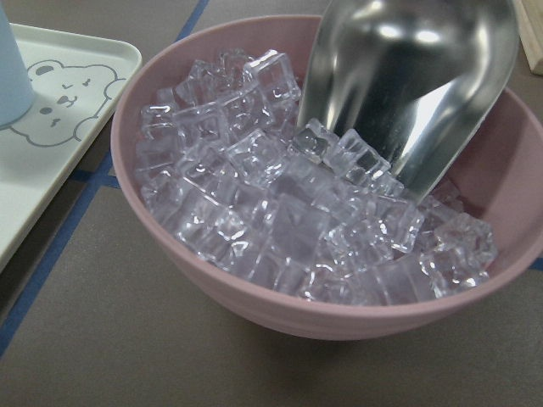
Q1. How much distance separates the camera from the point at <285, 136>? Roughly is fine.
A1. 23 cm

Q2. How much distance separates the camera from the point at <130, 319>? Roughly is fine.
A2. 22 cm

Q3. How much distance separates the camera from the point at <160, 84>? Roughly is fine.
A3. 22 cm

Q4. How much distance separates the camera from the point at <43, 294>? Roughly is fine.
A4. 23 cm

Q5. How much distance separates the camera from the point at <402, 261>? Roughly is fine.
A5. 18 cm

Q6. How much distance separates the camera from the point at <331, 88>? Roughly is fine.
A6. 23 cm

